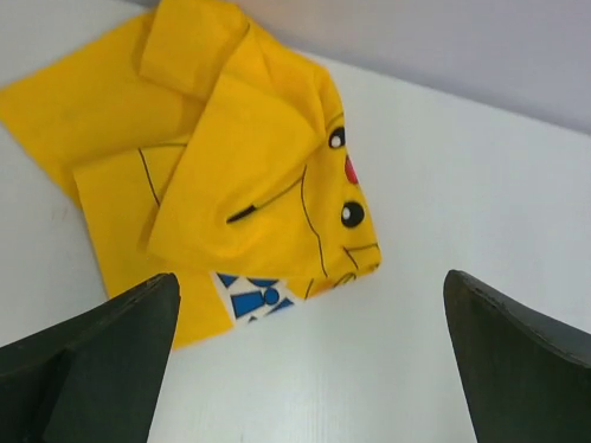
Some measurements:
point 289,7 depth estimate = 49.6 cm.
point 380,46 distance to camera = 54.8 cm.
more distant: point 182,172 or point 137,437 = Point 182,172.
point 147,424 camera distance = 12.4 cm.
